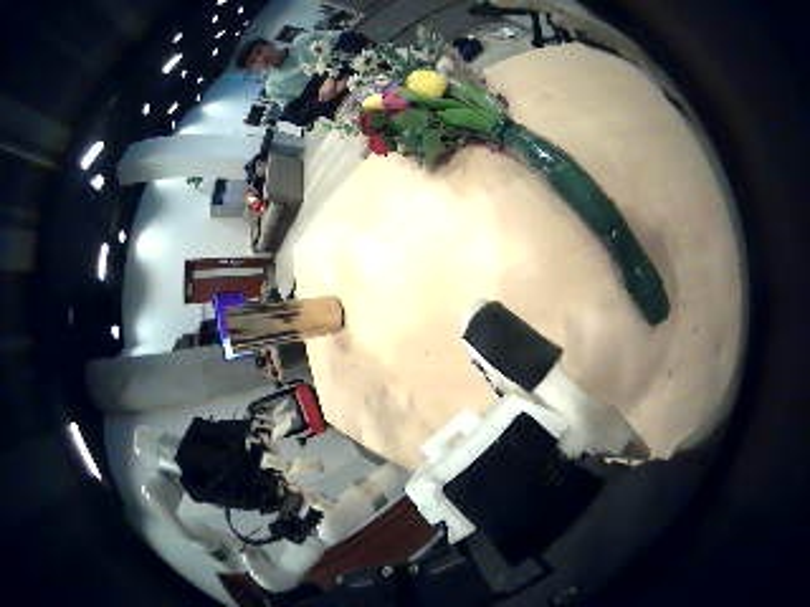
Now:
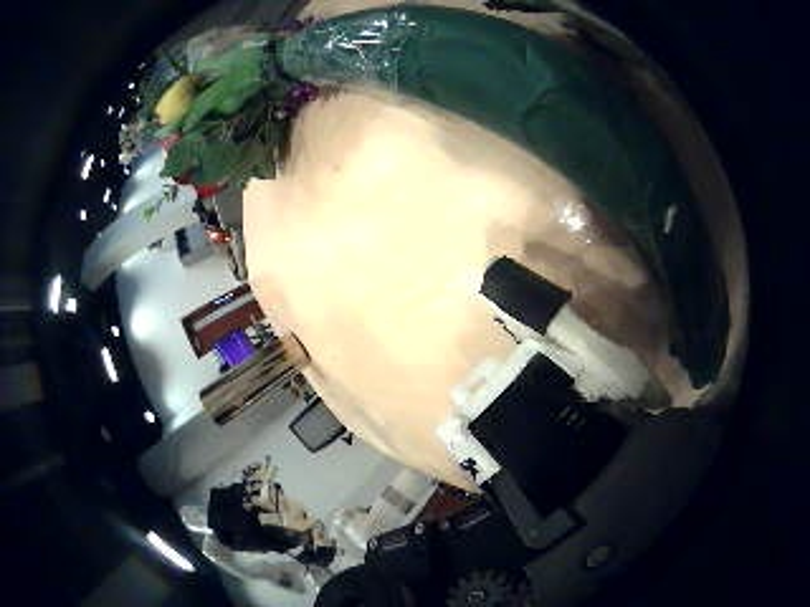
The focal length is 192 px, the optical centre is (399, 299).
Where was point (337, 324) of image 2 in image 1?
[424, 288]
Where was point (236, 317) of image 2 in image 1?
[235, 283]
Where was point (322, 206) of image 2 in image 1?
[464, 206]
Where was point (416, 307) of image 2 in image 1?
[511, 277]
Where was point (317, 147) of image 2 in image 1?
[476, 174]
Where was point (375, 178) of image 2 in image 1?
[512, 207]
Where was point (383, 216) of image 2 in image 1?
[510, 225]
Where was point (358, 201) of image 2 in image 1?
[496, 213]
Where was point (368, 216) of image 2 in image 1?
[500, 222]
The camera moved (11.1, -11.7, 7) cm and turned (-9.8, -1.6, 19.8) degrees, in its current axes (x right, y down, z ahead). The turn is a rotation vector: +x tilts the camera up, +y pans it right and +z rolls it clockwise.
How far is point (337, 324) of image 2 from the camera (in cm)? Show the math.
In image 1: (424, 288)
Lens distortion: small
With the camera's turn undone = (424, 288) rotated by (9.8, 1.6, -19.8) degrees = (419, 246)
Shift in x = 419 - 337 = 82 px
Pixels from centre = 419 - 399 = 20 px
Depth = (focal length × move right - pixels from centre × move ahead) / shift = (192 × 11.1 - 20 × 7) / 82 = (2131.2 - 140) / 82 = 1991.2 / 82 = 24.3 cm
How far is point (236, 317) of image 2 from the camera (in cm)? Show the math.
In image 1: (235, 283)
Lens distortion: too large to triangulate
Depth by eye ≈ 324.6 cm
